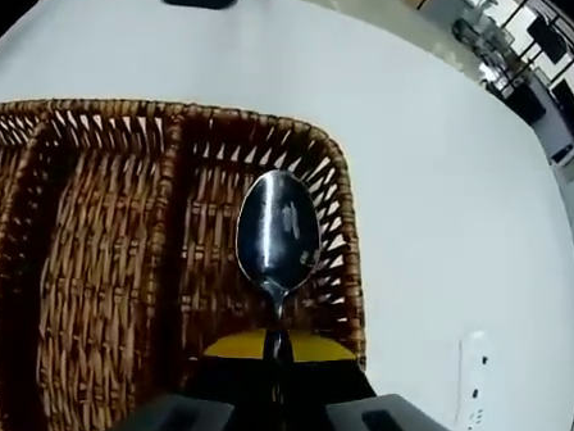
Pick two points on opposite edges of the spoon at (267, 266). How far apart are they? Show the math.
Actual size ≈ 3.9 cm
Edges: (240, 266), (315, 266)
Apparent size = 315 - 240 = 75 px
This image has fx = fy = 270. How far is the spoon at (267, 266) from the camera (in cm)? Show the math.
Distance from the camera = focal length · actual size / apparent size = 270 · 3.9 / 75 = 14.0 cm
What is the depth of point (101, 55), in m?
0.184
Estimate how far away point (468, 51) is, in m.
3.149
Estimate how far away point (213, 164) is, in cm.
16.1
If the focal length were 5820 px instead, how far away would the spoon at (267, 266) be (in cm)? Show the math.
Distance from the camera = focal length · actual size / apparent size = 5820 · 3.9 / 75 = 302.6 cm
